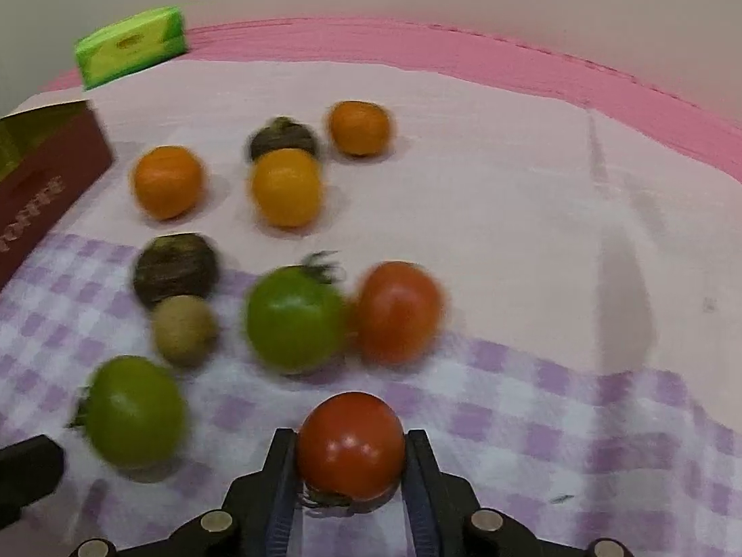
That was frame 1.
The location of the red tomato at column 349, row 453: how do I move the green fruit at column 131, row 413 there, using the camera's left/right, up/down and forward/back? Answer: 6.2 centimetres right, 0.7 centimetres down and 0.6 centimetres back
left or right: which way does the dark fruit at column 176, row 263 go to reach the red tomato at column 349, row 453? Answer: right
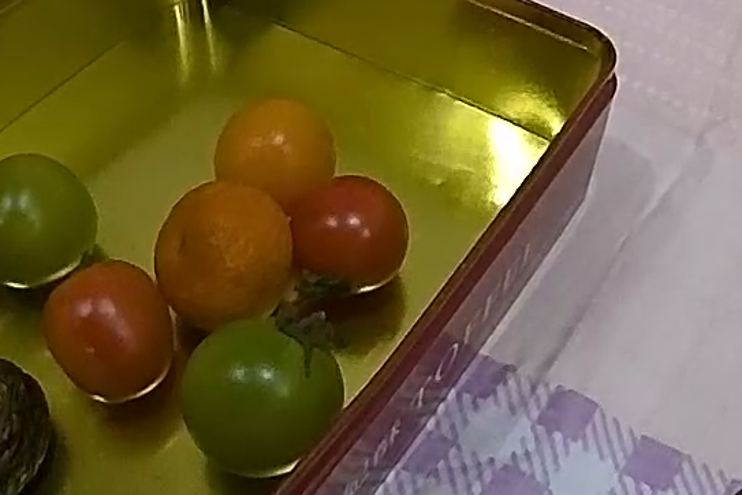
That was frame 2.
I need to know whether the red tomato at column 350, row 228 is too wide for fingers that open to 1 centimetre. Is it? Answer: yep
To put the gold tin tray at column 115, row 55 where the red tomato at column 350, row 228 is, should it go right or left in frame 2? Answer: right
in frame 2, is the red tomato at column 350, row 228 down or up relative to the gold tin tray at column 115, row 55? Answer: down
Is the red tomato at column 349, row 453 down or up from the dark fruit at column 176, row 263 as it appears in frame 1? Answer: down
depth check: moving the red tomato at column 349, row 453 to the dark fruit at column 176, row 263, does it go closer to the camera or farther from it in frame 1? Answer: farther
